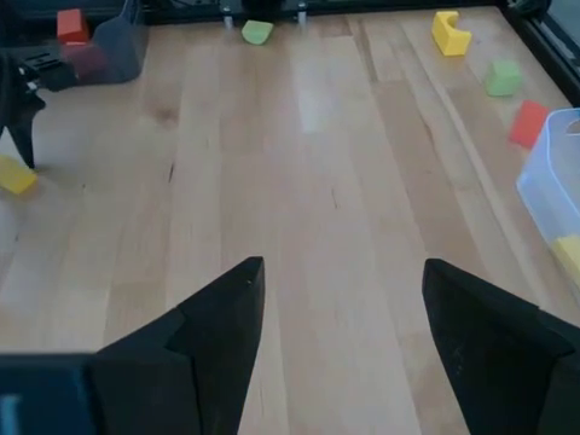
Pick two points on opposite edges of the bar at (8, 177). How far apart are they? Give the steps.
Physical span ≈ 3.3 cm
Edges: (3, 189), (17, 159)
Span in the image = sqrt((17 - 3)^2 + (189 - 159)^2) = 33 px
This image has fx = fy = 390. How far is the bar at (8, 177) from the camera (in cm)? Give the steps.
Distance = focal length * physical span / span in the image = 390 * 3.3 / 33 = 39.0 cm
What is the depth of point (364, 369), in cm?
30.2
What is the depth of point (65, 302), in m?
0.33
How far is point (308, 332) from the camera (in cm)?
31.8
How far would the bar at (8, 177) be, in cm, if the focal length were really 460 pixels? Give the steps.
Distance = focal length * physical span / span in the image = 460 * 3.3 / 33 = 46.0 cm
